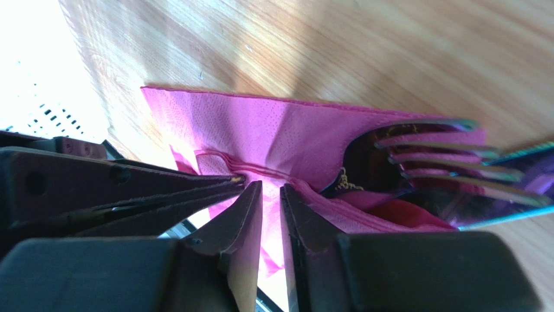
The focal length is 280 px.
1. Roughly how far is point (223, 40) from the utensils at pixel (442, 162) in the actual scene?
9.7 cm
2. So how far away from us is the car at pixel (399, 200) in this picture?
I can't tell, because I don't see any car.
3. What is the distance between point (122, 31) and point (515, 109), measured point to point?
19.8 cm
